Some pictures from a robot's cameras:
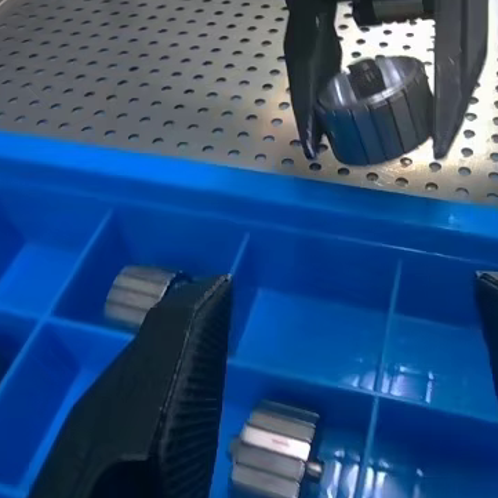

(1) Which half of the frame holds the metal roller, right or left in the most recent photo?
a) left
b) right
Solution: b
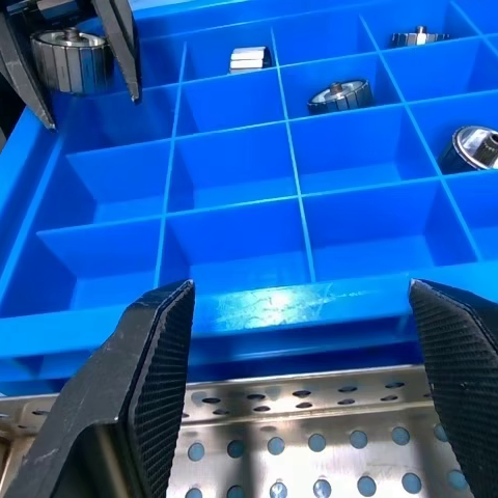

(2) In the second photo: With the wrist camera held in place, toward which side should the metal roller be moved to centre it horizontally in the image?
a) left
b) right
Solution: b
